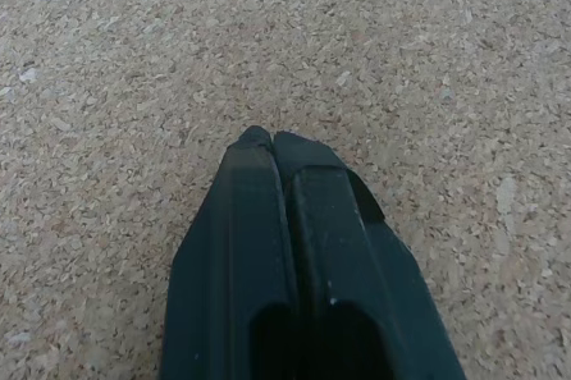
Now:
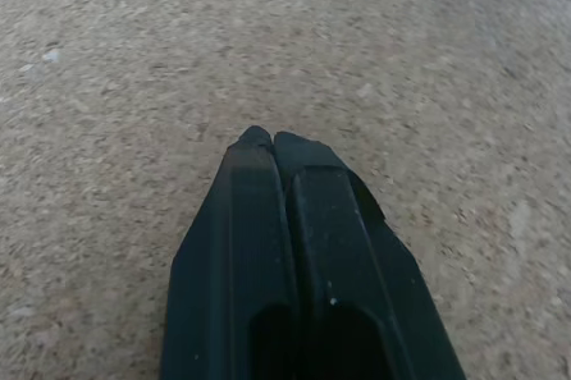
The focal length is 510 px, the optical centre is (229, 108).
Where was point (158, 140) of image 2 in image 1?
[140, 150]
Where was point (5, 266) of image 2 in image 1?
[0, 294]
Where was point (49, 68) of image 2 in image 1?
[27, 89]
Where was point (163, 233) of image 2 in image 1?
[152, 244]
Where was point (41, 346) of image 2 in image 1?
[41, 369]
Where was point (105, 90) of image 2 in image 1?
[84, 105]
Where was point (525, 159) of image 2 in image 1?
[508, 131]
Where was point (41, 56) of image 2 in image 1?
[18, 78]
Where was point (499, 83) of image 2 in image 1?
[478, 57]
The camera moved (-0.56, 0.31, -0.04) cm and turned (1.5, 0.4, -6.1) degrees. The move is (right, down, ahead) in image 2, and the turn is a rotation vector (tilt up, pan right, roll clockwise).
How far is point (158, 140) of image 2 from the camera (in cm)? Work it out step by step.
In image 1: (140, 150)
Lens distortion: small
Without the rotation = (140, 150) rotated by (-1.5, -0.4, 6.1) degrees = (131, 154)
Shift in x = 131 - 158 = -27 px
Pixels from centre = 131 - 229 = -98 px
Depth = (focal length · move right - pixels from centre · move ahead) / shift = (510 · (-0.56) - (-98) · (-0.04)) / (-27) = (-285.6 - 3.92) / (-27) = -289.52 / (-27) = 10.7 cm
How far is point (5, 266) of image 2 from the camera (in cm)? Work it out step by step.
In image 1: (0, 294)
Lens distortion: small
Without the rotation = (0, 294) rotated by (-1.5, -0.4, 6.1) degrees = (-26, 284)
Shift in x = -26 - 5 = -31 px
Pixels from centre = -26 - 229 = -255 px
Depth = (focal length · move right - pixels from centre · move ahead) / shift = (510 · (-0.56) - (-255) · (-0.04)) / (-31) = (-285.6 - 10.2) / (-31) = -295.8 / (-31) = 9.5 cm
